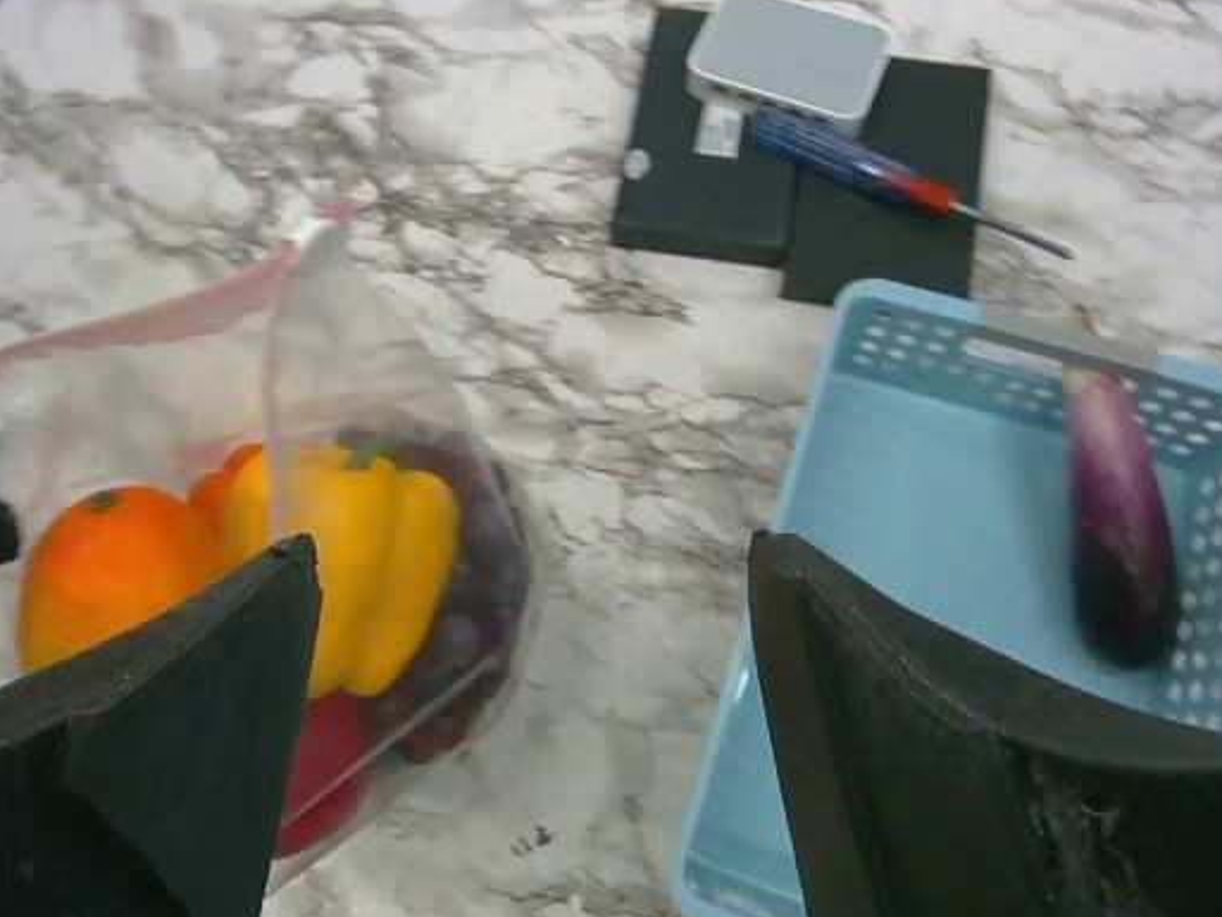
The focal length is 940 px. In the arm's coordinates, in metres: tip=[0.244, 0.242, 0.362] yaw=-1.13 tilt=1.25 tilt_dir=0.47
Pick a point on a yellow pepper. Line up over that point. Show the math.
Yellow pepper: at (384, 525)
Where the gripper would land: (630, 729)
Error right in the picture: about -0.071 m
Error up in the picture: about 0.051 m
Picture right, in the arm's axes = (cos(yaw), sin(yaw)) = (cos(-1.13), sin(-1.13)) = (0.427, -0.904)
Picture up, in the arm's axes = (-sin(yaw), cos(yaw)) = (0.904, 0.427)
Move = error right * picture right + error up * picture up = -0.071 * (0.427, -0.904) + 0.051 * (0.904, 0.427) = (0.016, 0.086) m
New position = tip + move = (0.244, 0.242) + (0.016, 0.086) = (0.260, 0.328) m
Distance to move = sqrt(0.016^2 + 0.086^2) = 0.087 m
Lined up before moving (within 0.02 m)? 0.087 >= 0.02, so no
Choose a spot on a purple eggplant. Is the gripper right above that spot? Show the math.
Purple eggplant: at (1125, 556)
Where the gripper would land: (630, 729)
Error right in the picture: about 0.230 m
Error up in the picture: about 0.067 m
Picture right, in the arm's axes = (cos(yaw), sin(yaw)) = (cos(-1.13), sin(-1.13)) = (0.427, -0.904)
Picture up, in the arm's axes = (-sin(yaw), cos(yaw)) = (0.904, 0.427)
Move = error right * picture right + error up * picture up = 0.230 * (0.427, -0.904) + 0.067 * (0.904, 0.427) = (0.159, -0.179) m
New position = tip + move = (0.244, 0.242) + (0.159, -0.179) = (0.403, 0.063) m
Distance to move = sqrt(0.159^2 + (-0.179)^2) = 0.239 m
Lined up (within 0.02 m)? 0.239 >= 0.02, so no
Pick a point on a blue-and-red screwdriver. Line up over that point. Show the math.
Blue-and-red screwdriver: at (808, 144)
Where the gripper would land: (630, 729)
Error right in the picture: about 0.111 m
Error up in the picture: about 0.309 m
Picture right, in the arm's axes = (cos(yaw), sin(yaw)) = (cos(-1.13), sin(-1.13)) = (0.427, -0.904)
Picture up, in the arm's axes = (-sin(yaw), cos(yaw)) = (0.904, 0.427)
Move = error right * picture right + error up * picture up = 0.111 * (0.427, -0.904) + 0.309 * (0.904, 0.427) = (0.327, 0.032) m
New position = tip + move = (0.244, 0.242) + (0.327, 0.032) = (0.571, 0.274) m
Distance to move = sqrt(0.327^2 + 0.032^2) = 0.329 m
Lined up before moving (within 0.02 m)? 0.329 >= 0.02, so no
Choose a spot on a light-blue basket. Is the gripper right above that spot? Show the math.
Light-blue basket: at (930, 477)
Where the gripper would land: (630, 729)
Error right in the picture: about 0.163 m
Error up in the picture: about 0.124 m
Picture right, in the arm's axes = (cos(yaw), sin(yaw)) = (cos(-1.13), sin(-1.13)) = (0.427, -0.904)
Picture up, in the arm's axes = (-sin(yaw), cos(yaw)) = (0.904, 0.427)
Move = error right * picture right + error up * picture up = 0.163 * (0.427, -0.904) + 0.124 * (0.904, 0.427) = (0.182, -0.094) m
New position = tip + move = (0.244, 0.242) + (0.182, -0.094) = (0.426, 0.148) m
Distance to move = sqrt(0.182^2 + (-0.094)^2) = 0.205 m
Lined up (within 0.02 m)? 0.205 >= 0.02, so no
